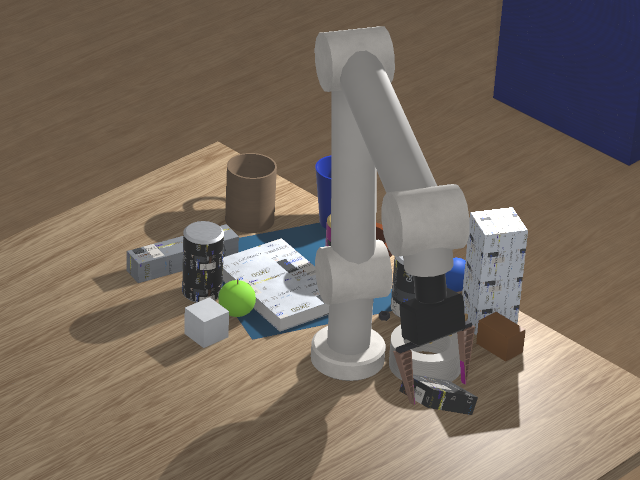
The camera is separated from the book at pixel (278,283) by 13.2 feet.
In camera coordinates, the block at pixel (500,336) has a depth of 12.7 feet.
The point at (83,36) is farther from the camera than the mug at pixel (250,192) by 7.6 feet.
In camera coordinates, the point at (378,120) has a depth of 11.4 feet.
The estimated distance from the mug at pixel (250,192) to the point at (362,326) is 1.4 feet.
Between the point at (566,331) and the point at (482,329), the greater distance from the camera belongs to the point at (566,331).
